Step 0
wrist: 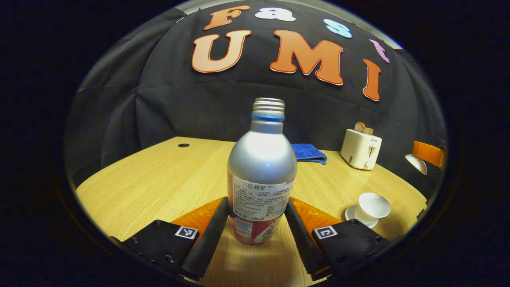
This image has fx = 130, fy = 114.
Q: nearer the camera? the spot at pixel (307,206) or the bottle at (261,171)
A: It's the bottle at (261,171).
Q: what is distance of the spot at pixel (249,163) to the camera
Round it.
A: 9 cm, roughly.
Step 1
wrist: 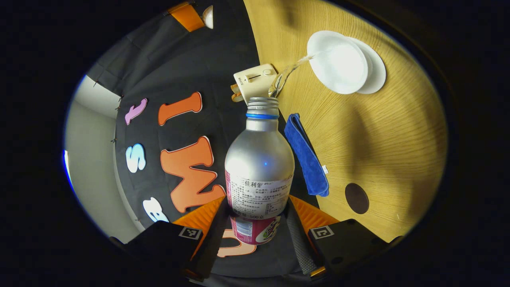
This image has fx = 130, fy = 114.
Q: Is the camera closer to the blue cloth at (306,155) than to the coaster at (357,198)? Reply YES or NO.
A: NO
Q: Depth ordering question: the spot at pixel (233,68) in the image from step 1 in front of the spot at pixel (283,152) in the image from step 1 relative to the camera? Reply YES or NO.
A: NO
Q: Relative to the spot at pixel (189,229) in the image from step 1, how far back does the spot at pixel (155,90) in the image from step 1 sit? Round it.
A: 46 cm farther.
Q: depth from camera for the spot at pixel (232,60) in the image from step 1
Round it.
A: Its depth is about 49 cm.
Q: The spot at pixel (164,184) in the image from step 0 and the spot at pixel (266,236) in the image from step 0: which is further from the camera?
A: The spot at pixel (164,184) in the image from step 0.
